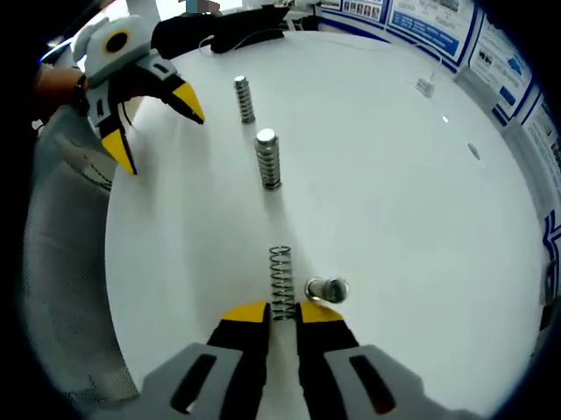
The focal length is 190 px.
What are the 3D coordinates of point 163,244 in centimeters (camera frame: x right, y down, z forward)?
(-10.8, 2.5, 14.0)

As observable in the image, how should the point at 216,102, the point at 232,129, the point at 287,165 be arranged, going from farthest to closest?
the point at 216,102 → the point at 232,129 → the point at 287,165

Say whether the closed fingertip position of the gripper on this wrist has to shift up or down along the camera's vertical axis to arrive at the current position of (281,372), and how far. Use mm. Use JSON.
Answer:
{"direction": "down", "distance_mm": 55}

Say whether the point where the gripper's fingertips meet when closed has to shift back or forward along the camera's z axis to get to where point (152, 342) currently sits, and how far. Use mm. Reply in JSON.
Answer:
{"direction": "back", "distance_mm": 21}

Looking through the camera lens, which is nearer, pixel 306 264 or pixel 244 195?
pixel 306 264

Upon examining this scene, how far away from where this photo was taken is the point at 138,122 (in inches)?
8.61

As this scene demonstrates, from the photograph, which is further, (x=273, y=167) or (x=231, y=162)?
(x=231, y=162)

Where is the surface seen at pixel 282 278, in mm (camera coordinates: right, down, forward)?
(0, 45, 129)

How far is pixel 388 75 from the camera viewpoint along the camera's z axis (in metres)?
0.265

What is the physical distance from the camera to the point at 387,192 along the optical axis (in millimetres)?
154

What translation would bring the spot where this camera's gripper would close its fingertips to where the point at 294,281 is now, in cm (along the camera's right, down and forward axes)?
(0.4, -1.4, 0.3)

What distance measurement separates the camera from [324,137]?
0.590ft

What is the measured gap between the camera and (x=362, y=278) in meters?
0.127

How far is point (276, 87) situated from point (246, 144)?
0.415ft

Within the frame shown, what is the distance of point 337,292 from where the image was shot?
0.071 meters

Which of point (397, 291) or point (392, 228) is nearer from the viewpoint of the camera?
point (397, 291)

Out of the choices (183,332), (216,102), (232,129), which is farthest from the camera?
(216,102)

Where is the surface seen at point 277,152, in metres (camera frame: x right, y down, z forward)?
(-0.004, -0.043, 0.118)

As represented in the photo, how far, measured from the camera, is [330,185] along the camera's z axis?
158mm

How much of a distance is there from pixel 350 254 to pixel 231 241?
0.305 ft

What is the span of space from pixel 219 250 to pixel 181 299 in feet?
0.176

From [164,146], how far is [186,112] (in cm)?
7.3

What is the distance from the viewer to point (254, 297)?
12.3 centimetres

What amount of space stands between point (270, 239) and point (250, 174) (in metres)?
0.063

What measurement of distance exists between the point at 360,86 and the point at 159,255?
0.360 meters

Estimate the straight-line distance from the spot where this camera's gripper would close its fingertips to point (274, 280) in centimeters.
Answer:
1.8

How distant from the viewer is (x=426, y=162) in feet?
0.560
